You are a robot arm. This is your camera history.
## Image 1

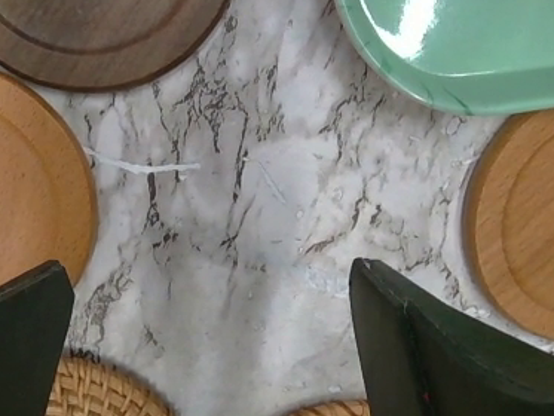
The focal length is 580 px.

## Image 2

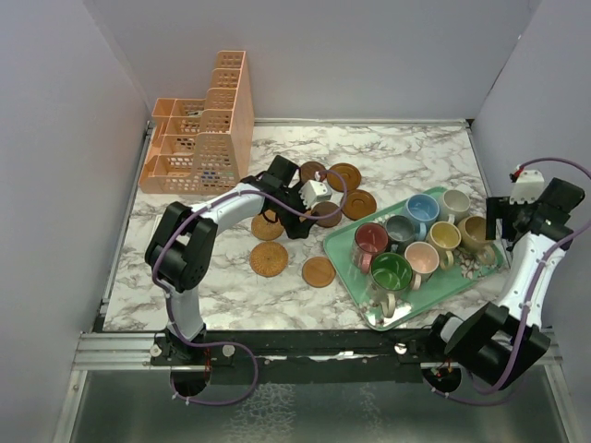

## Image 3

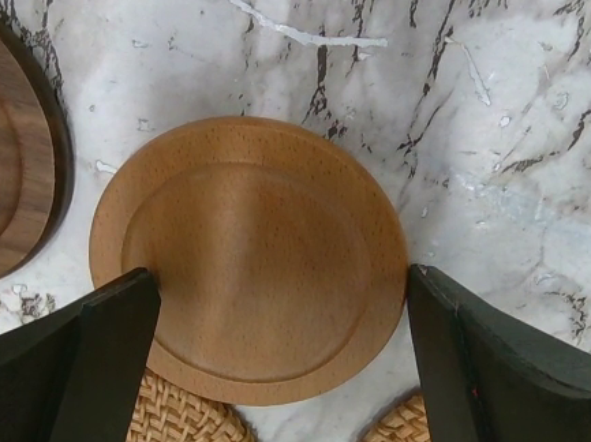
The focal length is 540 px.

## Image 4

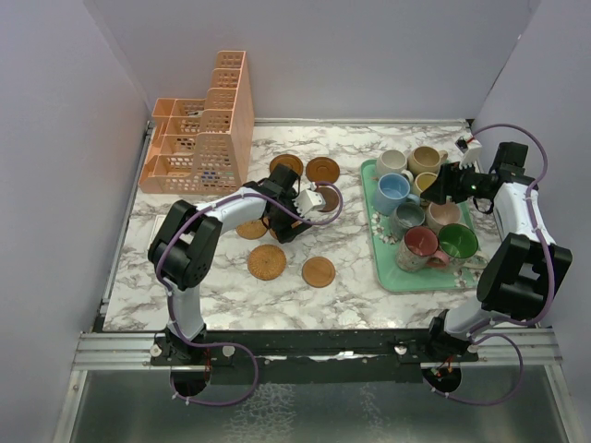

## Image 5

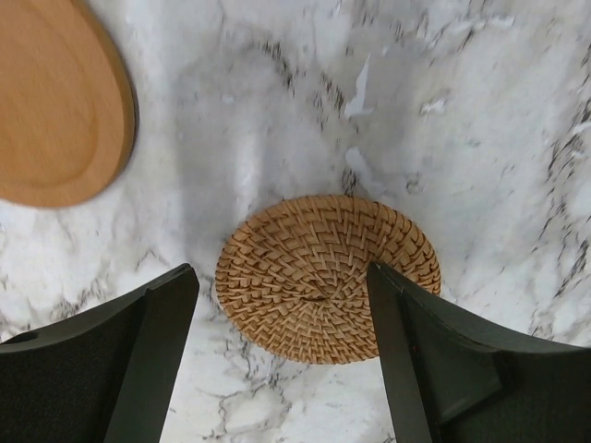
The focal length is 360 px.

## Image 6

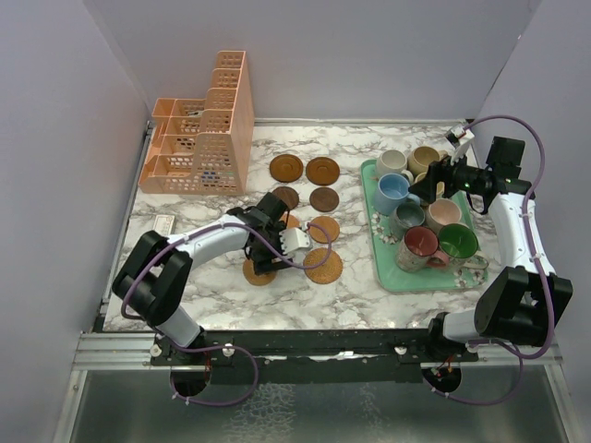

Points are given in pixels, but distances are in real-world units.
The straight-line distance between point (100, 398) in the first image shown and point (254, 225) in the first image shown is 7.7 cm.
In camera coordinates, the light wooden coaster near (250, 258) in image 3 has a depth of 14.4 cm.
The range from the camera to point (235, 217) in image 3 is 14.0 cm.
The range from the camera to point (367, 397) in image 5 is 21.0 cm.
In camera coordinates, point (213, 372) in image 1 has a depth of 19.8 cm.
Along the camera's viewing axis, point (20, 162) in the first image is 17.0 cm out.
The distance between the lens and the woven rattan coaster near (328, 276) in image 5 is 15.3 cm.
